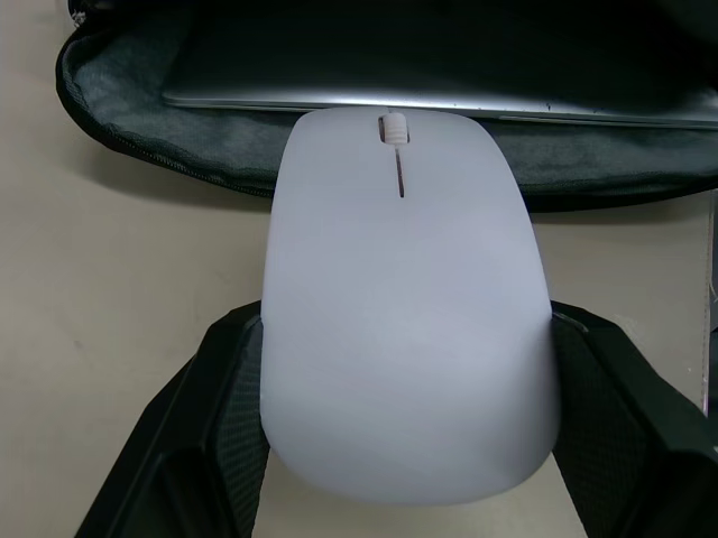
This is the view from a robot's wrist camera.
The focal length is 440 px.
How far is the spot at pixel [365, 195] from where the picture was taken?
9.3 centimetres.

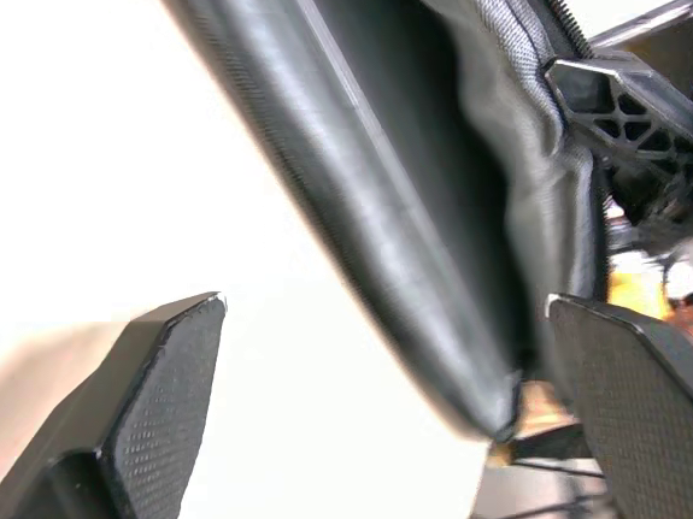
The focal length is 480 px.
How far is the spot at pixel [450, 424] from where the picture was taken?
22.7 centimetres.

